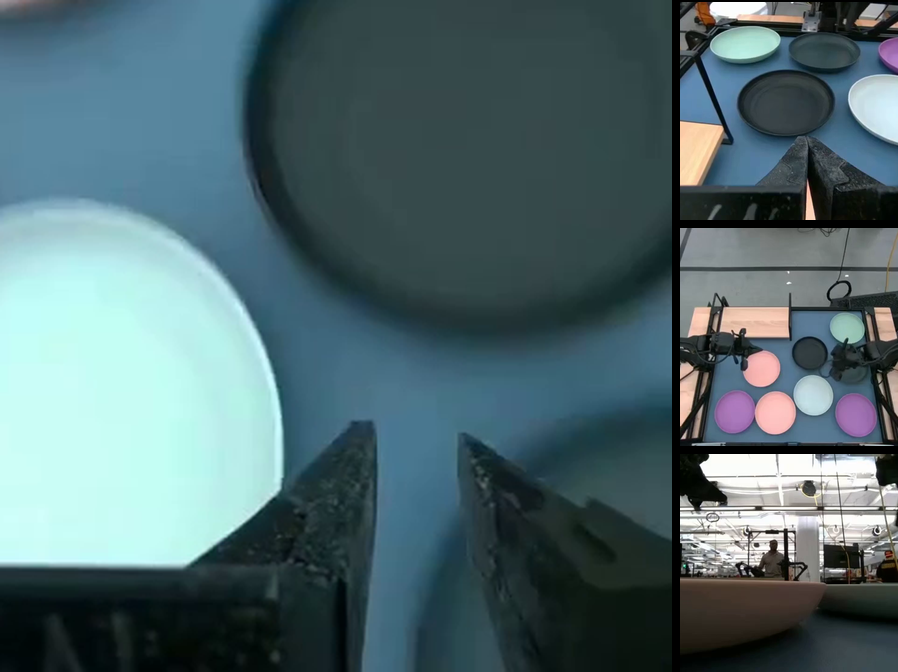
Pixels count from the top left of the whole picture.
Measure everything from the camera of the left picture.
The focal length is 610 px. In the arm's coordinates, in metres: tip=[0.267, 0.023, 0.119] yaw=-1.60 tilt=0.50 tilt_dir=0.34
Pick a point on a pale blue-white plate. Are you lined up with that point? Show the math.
Pale blue-white plate: at (57, 391)
Where the gripper would land: (442, 422)
Error right in the picture ≈ -0.165 m
Error up in the picture ≈ 0.012 m
Picture right, in the arm's axes = (cos(yaw), sin(yaw)) = (cos(-1.60), sin(-1.60)) = (-0.029, -1.000)
Picture up, in the arm's axes = (-sin(yaw), cos(yaw)) = (1.000, -0.029)
Move = error right * picture right + error up * picture up = -0.165 * (-0.029, -1.000) + 0.012 * (1.000, -0.029) = (0.017, 0.165) m
Goal = tip + move = (0.267, 0.023) + (0.017, 0.165) = (0.284, 0.188) m
Length of the move = sqrt(0.017^2 + 0.165^2) = 0.166 m
Lined up (within 0.02 m)? 0.166 >= 0.02, so no
